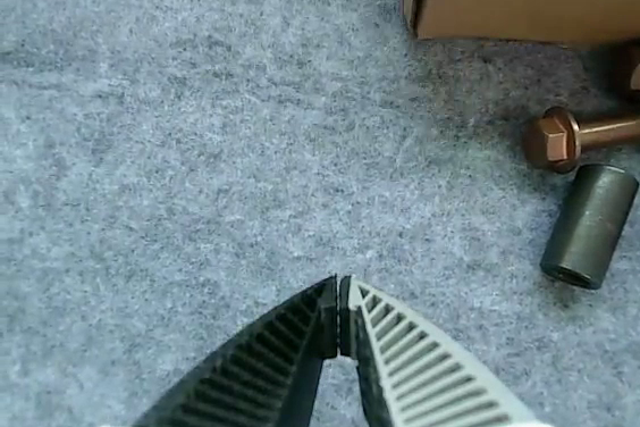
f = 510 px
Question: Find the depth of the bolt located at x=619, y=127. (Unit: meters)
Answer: The depth is 0.150 m.

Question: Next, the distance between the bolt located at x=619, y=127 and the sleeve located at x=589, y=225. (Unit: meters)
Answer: roughly 0.032 m

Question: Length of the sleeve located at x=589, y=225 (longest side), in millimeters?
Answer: Maybe 34 mm.

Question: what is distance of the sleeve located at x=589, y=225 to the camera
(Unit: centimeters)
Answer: The sleeve located at x=589, y=225 sits about 14.0 cm away.

